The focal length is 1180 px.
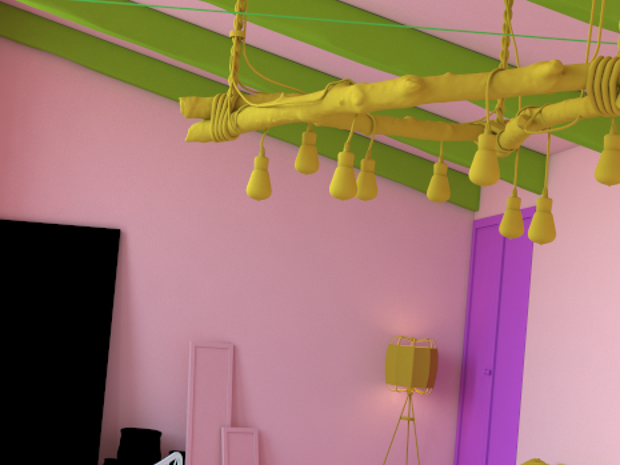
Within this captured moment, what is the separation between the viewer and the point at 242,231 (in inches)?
416

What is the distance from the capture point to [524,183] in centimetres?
902

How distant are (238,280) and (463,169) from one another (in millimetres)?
2210

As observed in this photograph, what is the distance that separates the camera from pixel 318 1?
7.00 m

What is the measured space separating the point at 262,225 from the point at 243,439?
74.8 inches

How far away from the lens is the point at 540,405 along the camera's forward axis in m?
8.69

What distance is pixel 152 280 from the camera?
10429 mm

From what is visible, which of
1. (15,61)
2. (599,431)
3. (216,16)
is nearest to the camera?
(599,431)

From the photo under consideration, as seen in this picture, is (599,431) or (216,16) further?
(216,16)

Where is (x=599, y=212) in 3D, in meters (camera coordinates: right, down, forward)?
(1.88, -0.13, 7.98)

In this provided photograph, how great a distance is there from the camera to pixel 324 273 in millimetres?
10657

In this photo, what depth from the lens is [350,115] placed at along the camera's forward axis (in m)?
4.97

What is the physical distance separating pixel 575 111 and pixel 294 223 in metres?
6.47

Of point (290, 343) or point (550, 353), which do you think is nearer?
point (550, 353)

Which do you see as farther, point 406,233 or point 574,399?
point 406,233

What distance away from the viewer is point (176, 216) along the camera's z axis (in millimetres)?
10494

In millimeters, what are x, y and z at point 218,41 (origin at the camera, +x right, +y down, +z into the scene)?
(-682, -1407, 8744)

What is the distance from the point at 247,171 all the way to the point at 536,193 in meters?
2.69

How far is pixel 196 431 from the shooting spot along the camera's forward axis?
1018cm

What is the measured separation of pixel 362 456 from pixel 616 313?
12.2 feet

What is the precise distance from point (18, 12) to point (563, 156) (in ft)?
15.9

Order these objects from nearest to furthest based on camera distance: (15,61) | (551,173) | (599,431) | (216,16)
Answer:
(599,431), (216,16), (551,173), (15,61)

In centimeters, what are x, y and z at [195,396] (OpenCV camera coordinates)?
(-100, 143, 1023)
